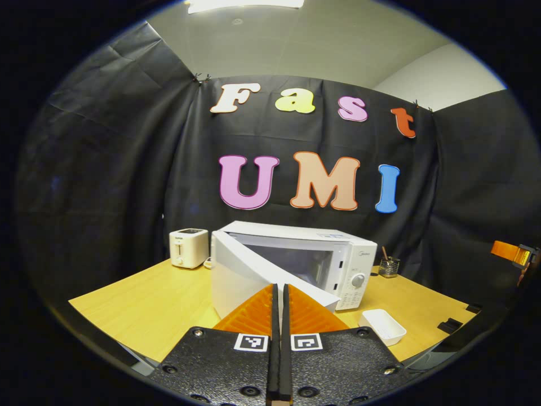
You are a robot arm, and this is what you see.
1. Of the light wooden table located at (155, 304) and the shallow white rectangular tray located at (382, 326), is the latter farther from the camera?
no
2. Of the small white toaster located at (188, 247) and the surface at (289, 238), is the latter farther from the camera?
no
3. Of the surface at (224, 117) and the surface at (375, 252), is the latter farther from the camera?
no
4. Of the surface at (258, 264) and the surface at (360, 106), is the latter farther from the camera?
yes
